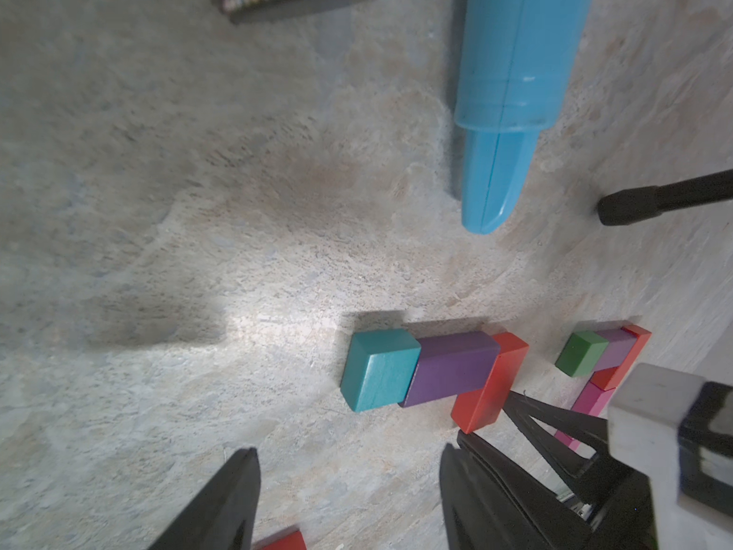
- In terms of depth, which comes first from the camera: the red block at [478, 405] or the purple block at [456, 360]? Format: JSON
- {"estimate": "purple block"}
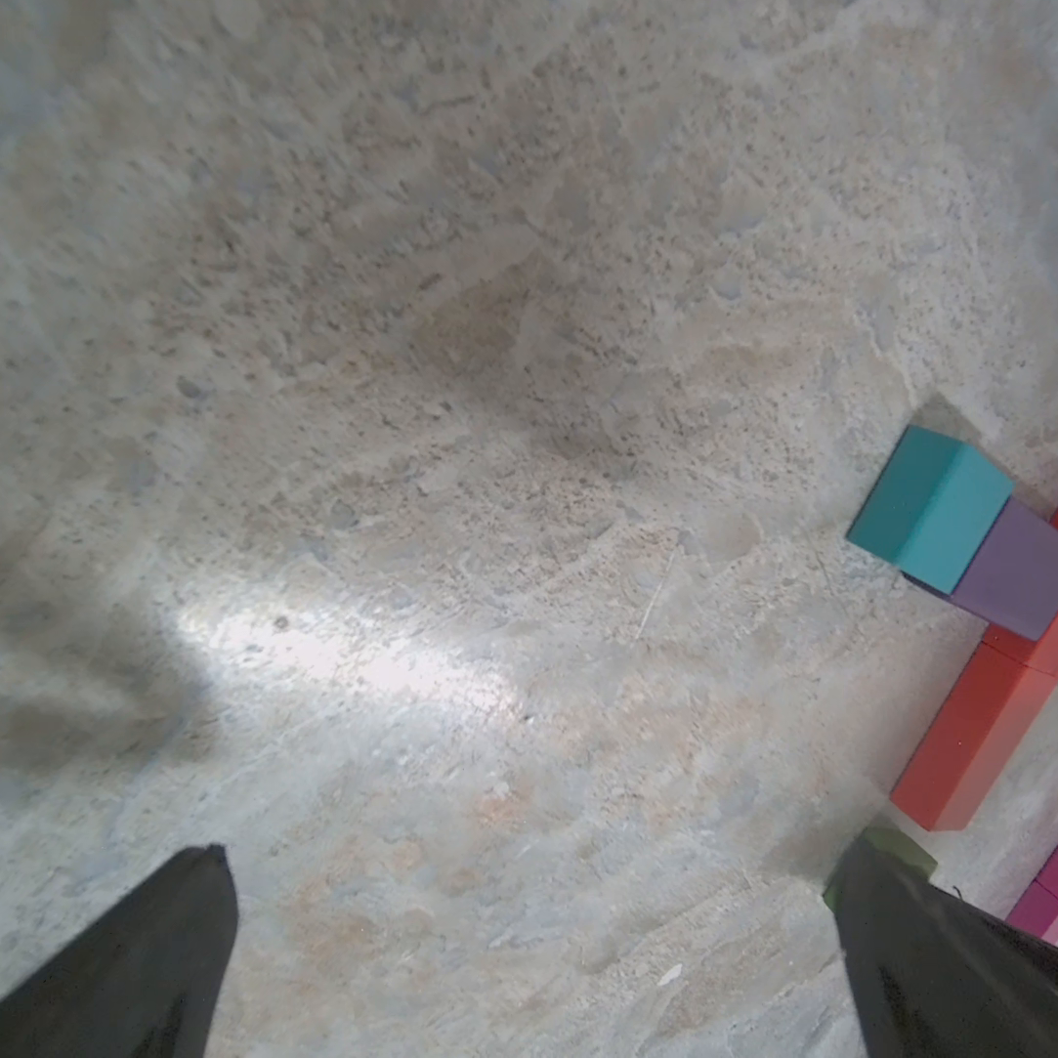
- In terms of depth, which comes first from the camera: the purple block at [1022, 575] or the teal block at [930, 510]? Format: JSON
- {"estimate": "teal block"}
